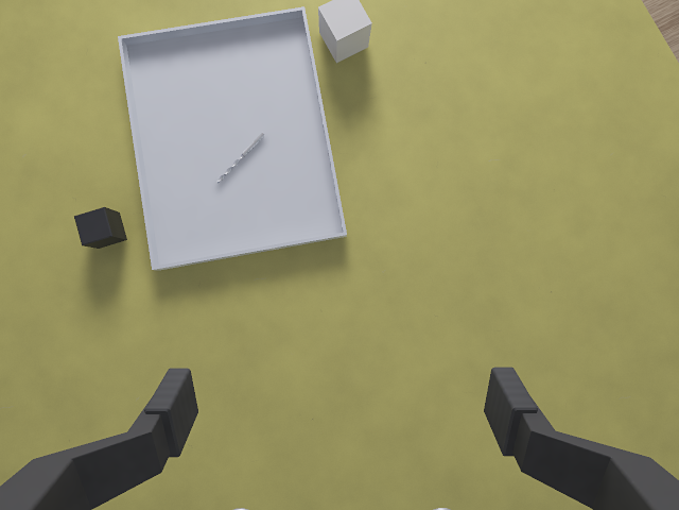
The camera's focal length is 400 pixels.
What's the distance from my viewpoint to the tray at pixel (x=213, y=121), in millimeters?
It's about 358 millimeters away.

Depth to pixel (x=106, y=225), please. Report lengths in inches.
The camera is 12.8 inches from pixel (x=106, y=225).

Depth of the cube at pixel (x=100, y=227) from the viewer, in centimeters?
32.6 centimeters from the camera.

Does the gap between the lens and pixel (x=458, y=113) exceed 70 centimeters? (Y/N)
N.

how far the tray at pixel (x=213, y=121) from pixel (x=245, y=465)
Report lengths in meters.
Looks like 0.298 meters.

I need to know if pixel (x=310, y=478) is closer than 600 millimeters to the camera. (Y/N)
Y.

